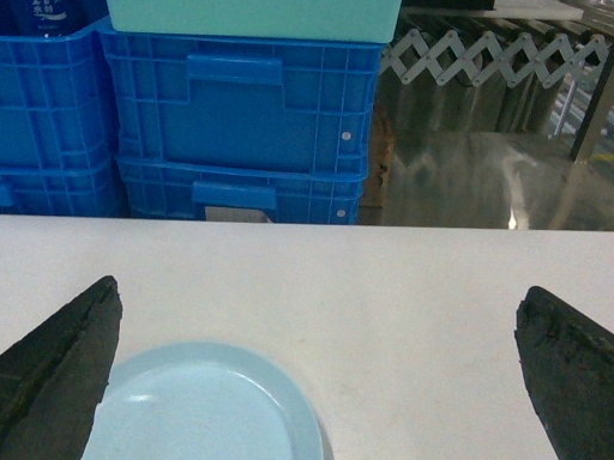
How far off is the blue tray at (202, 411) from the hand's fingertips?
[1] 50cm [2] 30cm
2
